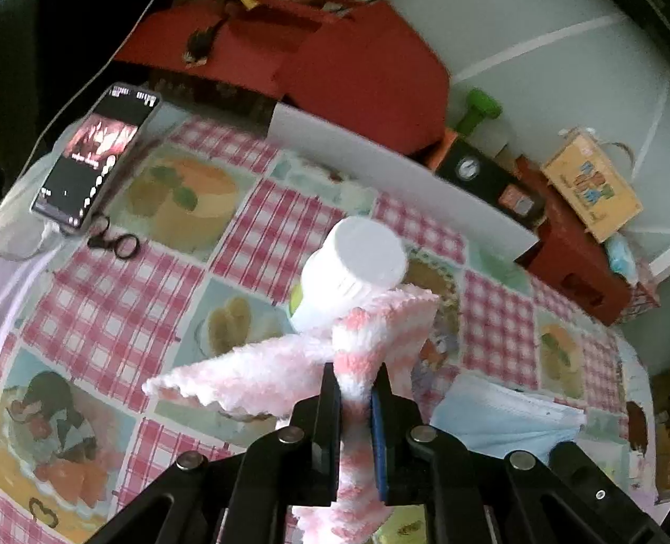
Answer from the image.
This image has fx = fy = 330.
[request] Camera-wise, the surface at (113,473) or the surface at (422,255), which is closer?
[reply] The surface at (113,473)
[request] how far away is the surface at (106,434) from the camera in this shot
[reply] 15.6 centimeters
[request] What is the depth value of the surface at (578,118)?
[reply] 47.9 centimeters
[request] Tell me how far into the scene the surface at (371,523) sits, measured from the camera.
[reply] 10.2 centimeters
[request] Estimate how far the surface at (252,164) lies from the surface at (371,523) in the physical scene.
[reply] 32.3 centimeters
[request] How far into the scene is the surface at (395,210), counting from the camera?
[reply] 36.0 centimeters
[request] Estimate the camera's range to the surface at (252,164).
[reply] 32.1 centimeters
